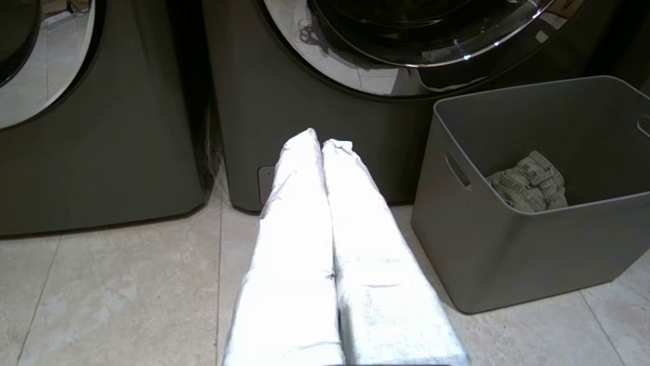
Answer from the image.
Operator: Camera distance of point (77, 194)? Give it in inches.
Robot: Roughly 31.8 inches from the viewpoint.
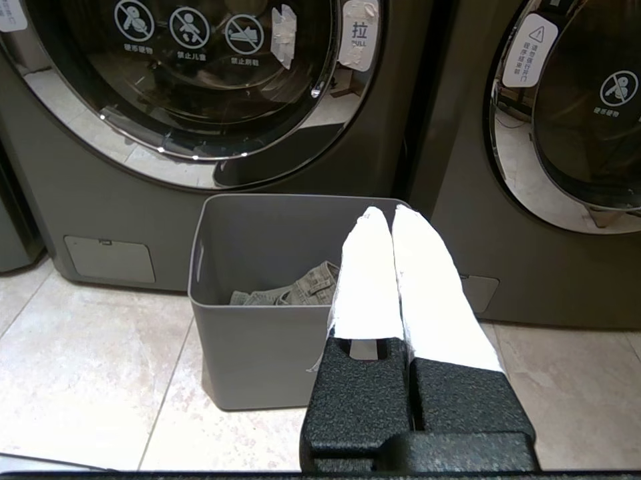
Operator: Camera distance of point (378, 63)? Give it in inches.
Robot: Roughly 25.4 inches from the viewpoint.
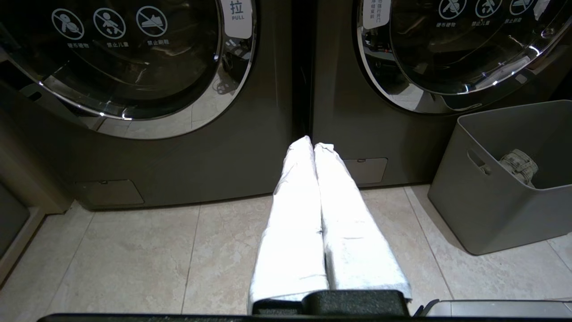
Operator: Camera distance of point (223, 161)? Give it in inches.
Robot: Roughly 32.0 inches from the viewpoint.
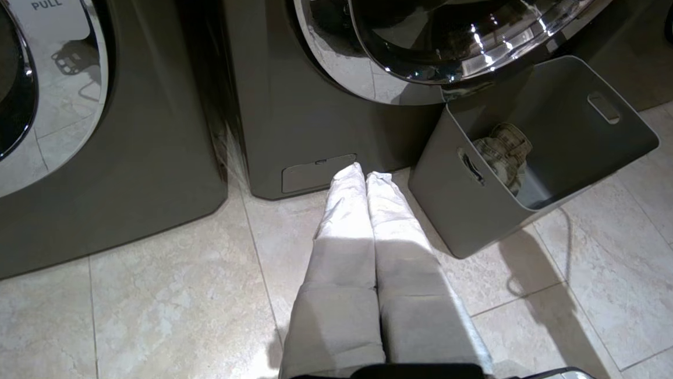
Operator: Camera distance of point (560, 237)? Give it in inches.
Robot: Roughly 36.8 inches from the viewpoint.
